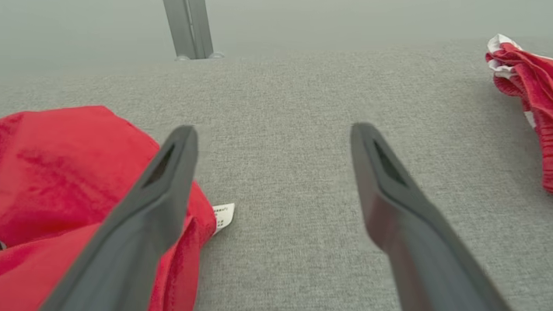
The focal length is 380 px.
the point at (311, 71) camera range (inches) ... 15.3
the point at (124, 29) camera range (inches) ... 27.3
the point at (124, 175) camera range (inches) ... 8.6
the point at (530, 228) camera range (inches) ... 8.9
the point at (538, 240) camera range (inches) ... 8.7
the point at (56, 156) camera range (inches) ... 8.6
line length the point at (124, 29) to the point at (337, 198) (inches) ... 24.1
